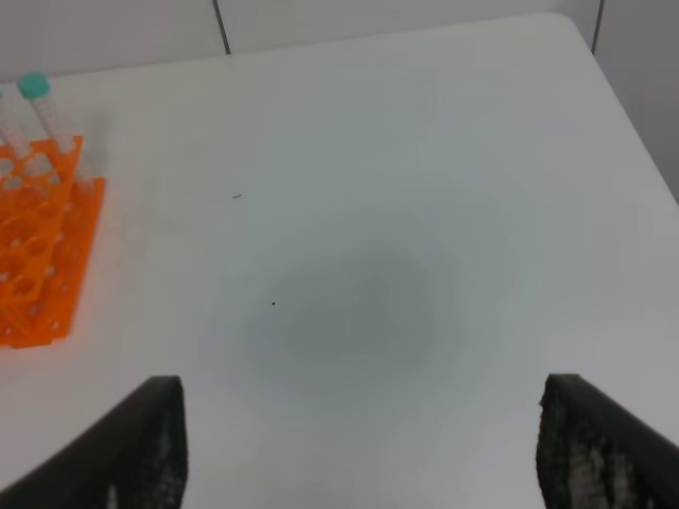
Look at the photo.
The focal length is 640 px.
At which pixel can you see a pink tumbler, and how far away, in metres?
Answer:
No pink tumbler in view, so I can't say.
